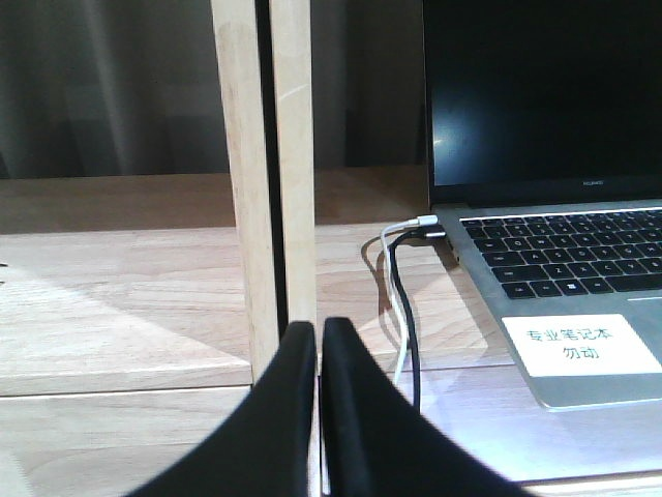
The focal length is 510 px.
depth from camera for the point at column 264, row 285
Reply in plain English. Estimated at 0.289 m.
depth of the point at column 408, row 153
Reply in plain English. 0.657 m from the camera.
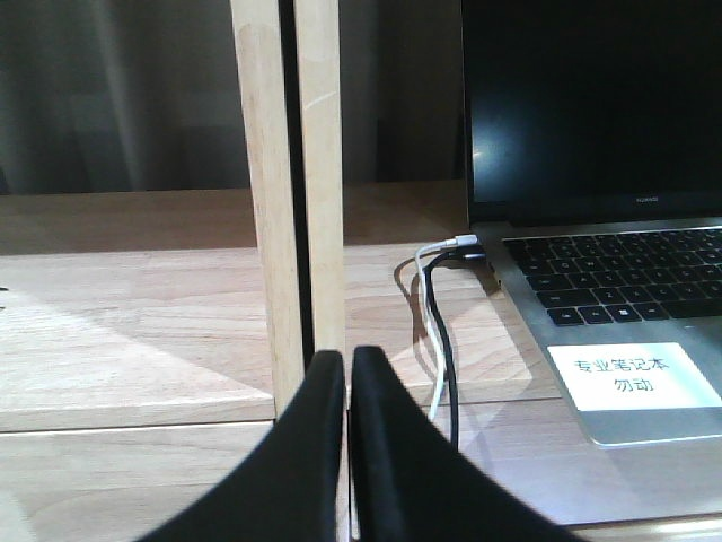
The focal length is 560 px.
depth from camera for the point at column 134, row 124
Reply in plain English. Estimated at 0.635 m.
depth of the point at column 556, row 101
Reply in plain English. 0.464 m from the camera.
